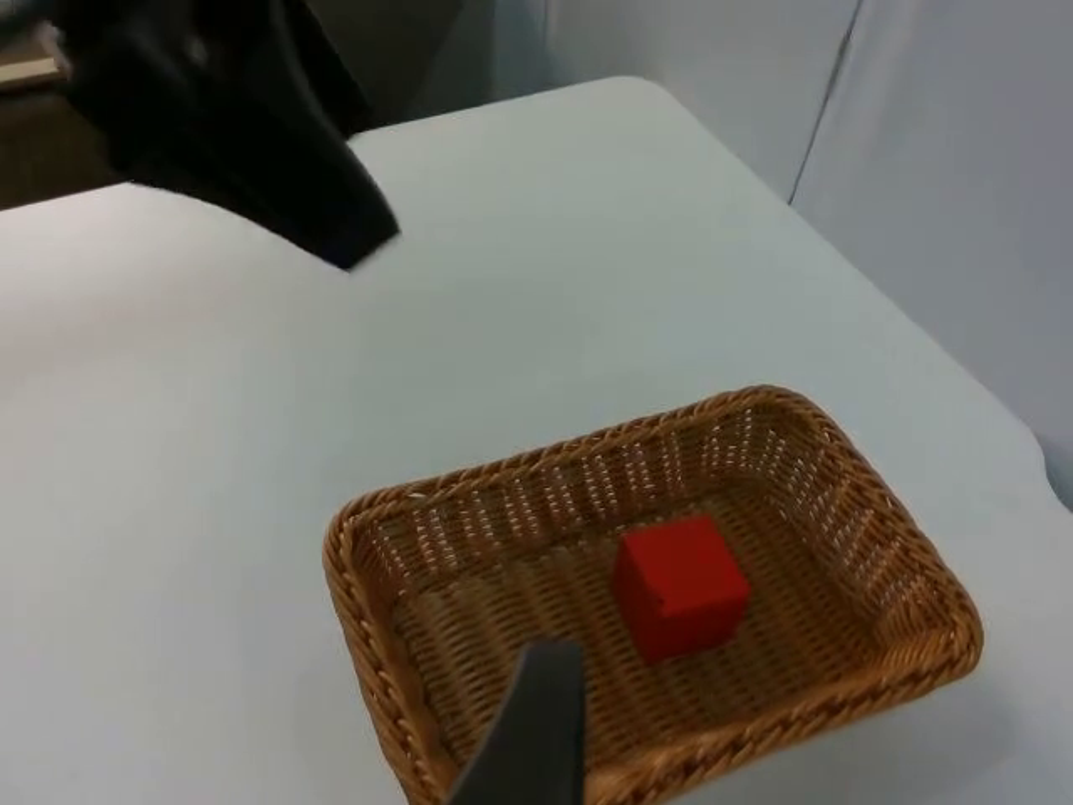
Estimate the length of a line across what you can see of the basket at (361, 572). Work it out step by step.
True span ≈ 29.8 cm
Edge pixels: (362, 690), (923, 534)
Span in pixels = √((923 - 362)² + (690 - 534)²) = 582 px
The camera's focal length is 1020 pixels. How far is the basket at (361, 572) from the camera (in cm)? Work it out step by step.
Depth = focal length · true span / span in pixels = 1020 · 29.8 / 582 = 52.2 cm
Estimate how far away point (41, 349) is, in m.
0.639
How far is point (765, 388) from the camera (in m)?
0.591
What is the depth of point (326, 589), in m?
0.552
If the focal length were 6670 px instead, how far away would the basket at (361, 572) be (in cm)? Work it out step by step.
Depth = focal length · true span / span in pixels = 6670 · 29.8 / 582 = 341.5 cm
